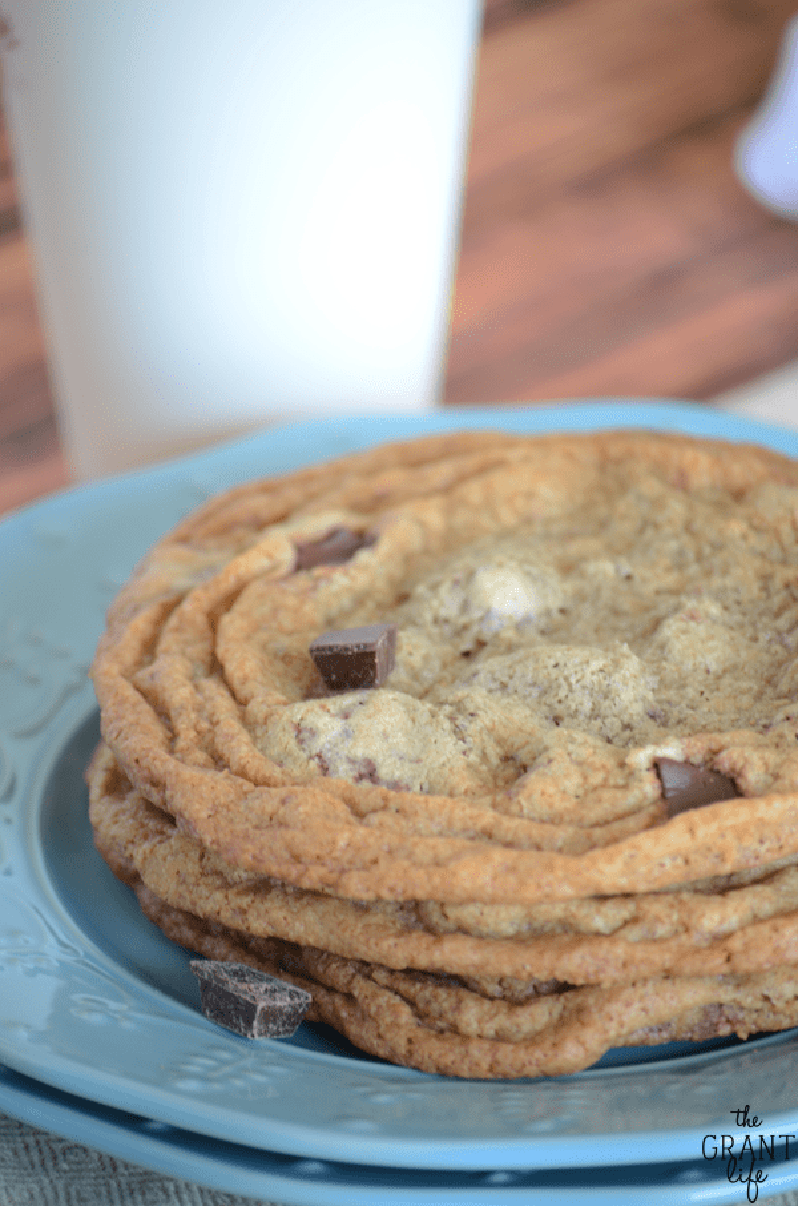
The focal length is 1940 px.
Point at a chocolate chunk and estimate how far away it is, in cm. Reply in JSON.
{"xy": [249, 1000], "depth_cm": 21.5}
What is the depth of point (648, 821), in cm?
21.4
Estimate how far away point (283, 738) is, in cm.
23.1
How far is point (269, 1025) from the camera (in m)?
0.22
